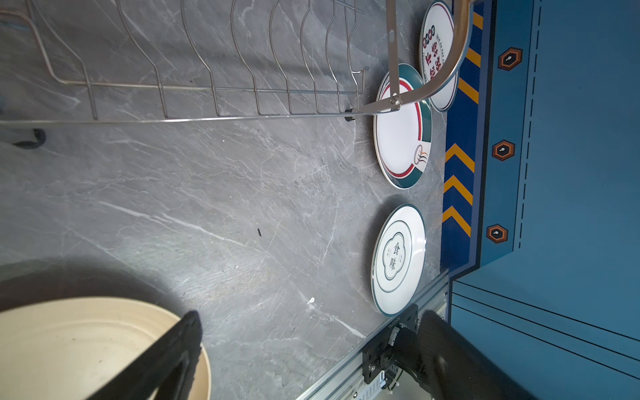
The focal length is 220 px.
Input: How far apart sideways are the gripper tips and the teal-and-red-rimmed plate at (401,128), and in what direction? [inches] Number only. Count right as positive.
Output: 6.8
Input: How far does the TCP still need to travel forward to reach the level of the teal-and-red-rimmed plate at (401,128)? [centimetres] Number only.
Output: 36.9
